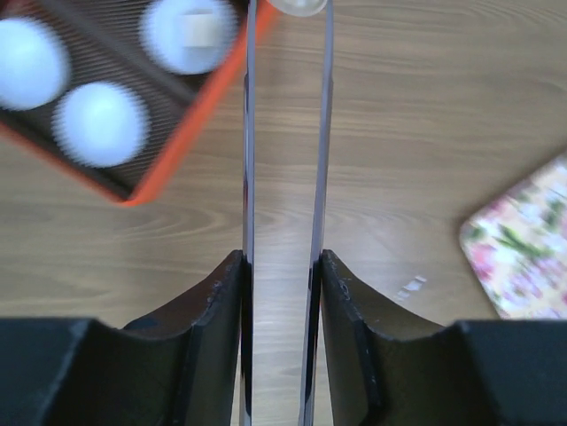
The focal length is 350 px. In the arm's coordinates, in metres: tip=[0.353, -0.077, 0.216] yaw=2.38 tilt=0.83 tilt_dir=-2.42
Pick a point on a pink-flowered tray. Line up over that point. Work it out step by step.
Pink-flowered tray: pixel (515, 240)
Spot straight below the gripper: (265, 222)
Gap right in the image ≈ 0.276 m
Gap up in the image ≈ -0.023 m
Image right, in the arm's axes = (cos(yaw), sin(yaw)) = (cos(2.38), sin(2.38)) = (-0.724, 0.690)
Image up, in the arm's axes = (-sin(yaw), cos(yaw)) = (-0.690, -0.724)
Move = gap right · image right + gap up · image up = 0.276 · (-0.724, 0.690) + (-0.023) · (-0.690, -0.724) = (-0.184, 0.207) m
Target = tip + move = (0.353, -0.077) + (-0.184, 0.207) = (0.169, 0.130) m
Distance to move = √((-0.184)² + 0.207²) = 0.277 m
Lined up before moving (within 0.02 m)? 0.277 ≥ 0.02, so no
